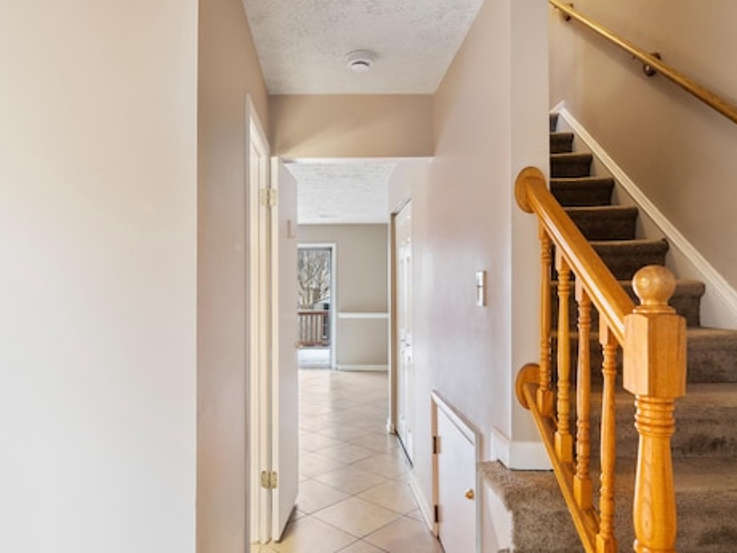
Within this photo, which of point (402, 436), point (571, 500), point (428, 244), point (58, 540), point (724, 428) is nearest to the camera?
point (58, 540)

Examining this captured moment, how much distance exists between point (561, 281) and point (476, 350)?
0.62m

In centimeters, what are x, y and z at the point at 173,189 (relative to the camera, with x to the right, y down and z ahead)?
(-48, -21, 106)

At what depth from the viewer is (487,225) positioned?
1.71 metres

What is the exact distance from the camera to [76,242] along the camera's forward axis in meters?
1.04

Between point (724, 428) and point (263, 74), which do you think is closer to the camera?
point (724, 428)

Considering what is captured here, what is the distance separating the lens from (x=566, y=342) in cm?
127

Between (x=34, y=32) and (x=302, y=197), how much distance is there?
13.6ft

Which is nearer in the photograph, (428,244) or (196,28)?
(196,28)

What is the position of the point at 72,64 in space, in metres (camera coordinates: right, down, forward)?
(-0.74, -0.53, 1.05)

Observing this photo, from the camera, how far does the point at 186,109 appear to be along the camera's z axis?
108 centimetres

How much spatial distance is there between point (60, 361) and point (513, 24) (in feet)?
5.51

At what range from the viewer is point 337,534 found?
2.43 meters

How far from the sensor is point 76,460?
101 centimetres

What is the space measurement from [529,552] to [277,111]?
232 cm

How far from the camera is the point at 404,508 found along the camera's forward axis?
2.77 meters

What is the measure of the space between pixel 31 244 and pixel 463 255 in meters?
1.60

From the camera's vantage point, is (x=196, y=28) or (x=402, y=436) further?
(x=402, y=436)

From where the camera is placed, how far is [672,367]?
829 millimetres

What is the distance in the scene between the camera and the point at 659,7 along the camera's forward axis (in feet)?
7.77

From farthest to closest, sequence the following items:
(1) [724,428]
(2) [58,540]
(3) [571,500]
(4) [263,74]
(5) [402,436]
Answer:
(5) [402,436] > (4) [263,74] > (1) [724,428] > (3) [571,500] > (2) [58,540]

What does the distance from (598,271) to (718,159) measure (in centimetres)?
134

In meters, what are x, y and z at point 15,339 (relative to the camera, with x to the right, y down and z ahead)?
(-0.89, 0.16, 1.02)
